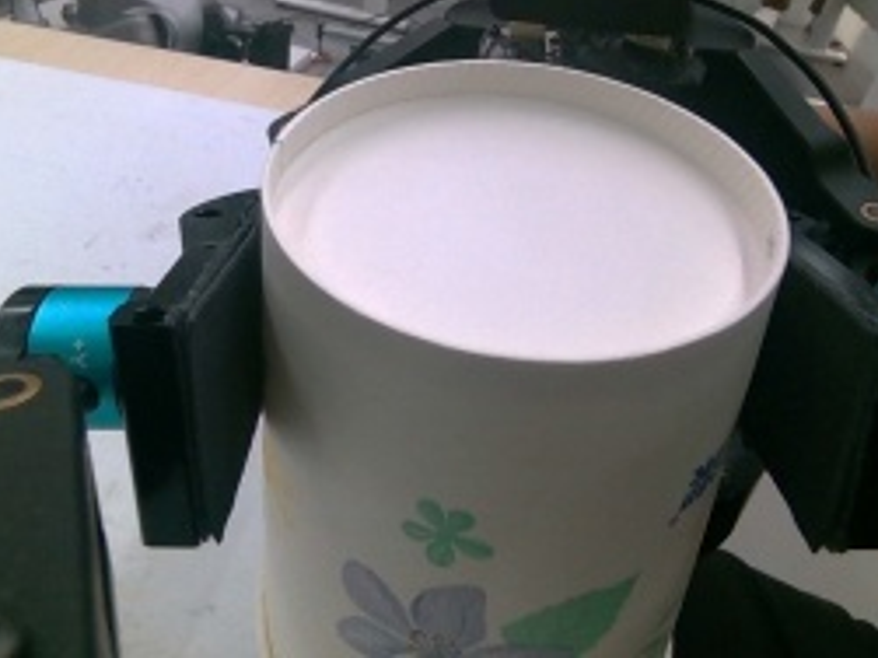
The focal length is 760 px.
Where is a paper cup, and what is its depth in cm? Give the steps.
Location: (526, 229)
Edges: (271, 360), (753, 360)
Apparent span = 753 - 271 = 482 px
Actual span ~ 4.9 cm
Distance = focal length * actual span / apparent span = 760 * 4.9 / 482 = 7.7 cm
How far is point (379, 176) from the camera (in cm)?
8.6
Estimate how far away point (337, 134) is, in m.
0.092
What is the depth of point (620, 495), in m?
0.071
